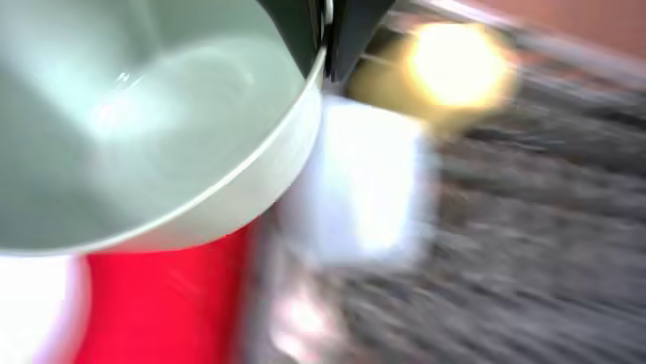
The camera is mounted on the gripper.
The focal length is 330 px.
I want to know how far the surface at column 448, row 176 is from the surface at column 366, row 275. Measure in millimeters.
134 millimetres
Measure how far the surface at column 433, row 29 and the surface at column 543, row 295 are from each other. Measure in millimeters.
332 millimetres
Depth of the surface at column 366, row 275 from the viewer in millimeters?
308 millimetres
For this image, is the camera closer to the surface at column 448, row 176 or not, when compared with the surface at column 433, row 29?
no
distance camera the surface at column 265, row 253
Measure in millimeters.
281 millimetres
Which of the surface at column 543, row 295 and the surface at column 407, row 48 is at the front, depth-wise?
the surface at column 407, row 48
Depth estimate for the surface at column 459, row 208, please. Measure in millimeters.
340 millimetres
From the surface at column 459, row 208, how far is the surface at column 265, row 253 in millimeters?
204 millimetres
